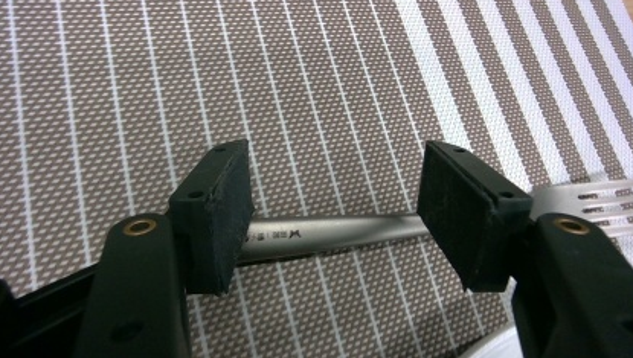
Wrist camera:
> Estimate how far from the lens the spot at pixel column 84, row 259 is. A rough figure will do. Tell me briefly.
About 4in from the camera.
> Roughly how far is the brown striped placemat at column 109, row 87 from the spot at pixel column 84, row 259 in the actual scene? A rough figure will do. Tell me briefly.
I get 2in.
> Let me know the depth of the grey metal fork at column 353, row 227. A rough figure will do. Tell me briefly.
I'd estimate 4in.
